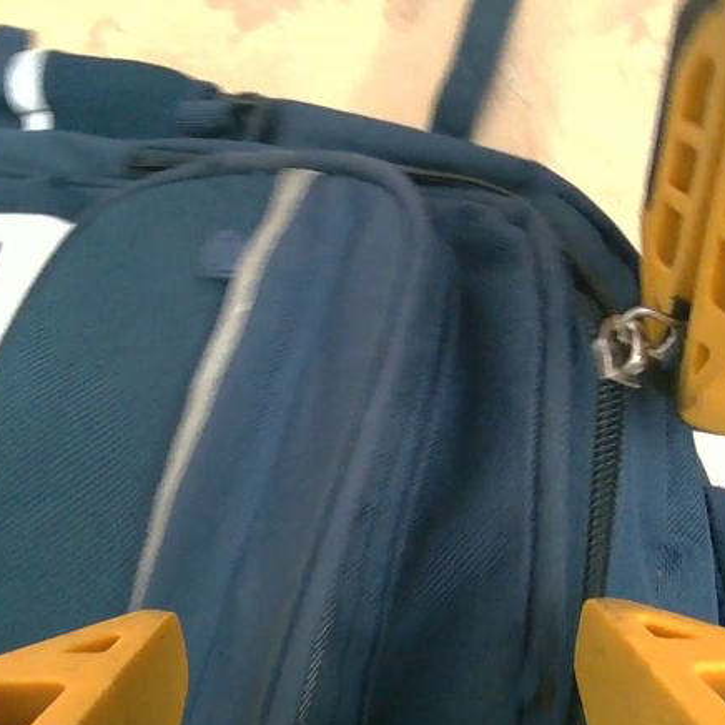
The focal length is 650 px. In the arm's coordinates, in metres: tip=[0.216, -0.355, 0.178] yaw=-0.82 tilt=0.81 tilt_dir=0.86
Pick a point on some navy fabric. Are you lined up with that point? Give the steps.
Navy fabric: pixel (285, 391)
Spot straight below the gripper: (393, 632)
Offset right in the picture ~ -0.024 m
Offset up in the picture ~ 0.050 m
Picture right, in the arm's axes = (cos(yaw), sin(yaw)) = (cos(-0.82), sin(-0.82)) = (0.682, -0.731)
Picture up, in the arm's axes = (-sin(yaw), cos(yaw)) = (0.731, 0.682)
Move = offset right * picture right + offset up * picture up = -0.024 * (0.682, -0.731) + 0.050 * (0.731, 0.682) = (0.020, 0.052) m
New position = tip + move = (0.216, -0.355) + (0.020, 0.052) = (0.236, -0.303) m
Length of the move = sqrt(0.020**2 + 0.052**2) = 0.056 m
Lined up (within 0.02 m)? 0.056 >= 0.02, so no
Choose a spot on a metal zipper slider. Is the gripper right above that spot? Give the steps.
Metal zipper slider: pixel (626, 350)
Spot straight below the gripper: (393, 632)
Offset right in the picture ~ 0.044 m
Offset up in the picture ~ 0.048 m
Picture right, in the arm's axes = (cos(yaw), sin(yaw)) = (cos(-0.82), sin(-0.82)) = (0.682, -0.731)
Picture up, in the arm's axes = (-sin(yaw), cos(yaw)) = (0.731, 0.682)
Move = offset right * picture right + offset up * picture up = 0.044 * (0.682, -0.731) + 0.048 * (0.731, 0.682) = (0.065, 0.001) m
New position = tip + move = (0.216, -0.355) + (0.065, 0.001) = (0.281, -0.354) m
Length of the move = sqrt(0.065**2 + 0.001**2) = 0.065 m
Lined up (within 0.02 m)? 0.065 >= 0.02, so no
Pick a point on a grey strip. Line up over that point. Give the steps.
Grey strip: pixel (293, 183)
Spot straight below the gripper: (393, 632)
Offset right in the picture ~ -0.027 m
Offset up in the picture ~ 0.112 m
Picture right, in the arm's axes = (cos(yaw), sin(yaw)) = (cos(-0.82), sin(-0.82)) = (0.682, -0.731)
Picture up, in the arm's axes = (-sin(yaw), cos(yaw)) = (0.731, 0.682)
Move = offset right * picture right + offset up * picture up = -0.027 * (0.682, -0.731) + 0.112 * (0.731, 0.682) = (0.063, 0.096) m
New position = tip + move = (0.216, -0.355) + (0.063, 0.096) = (0.279, -0.259) m
Length of the move = sqrt(0.063**2 + 0.096**2) = 0.115 m
Lined up already (within 0.02 m)? 0.115 >= 0.02, so no
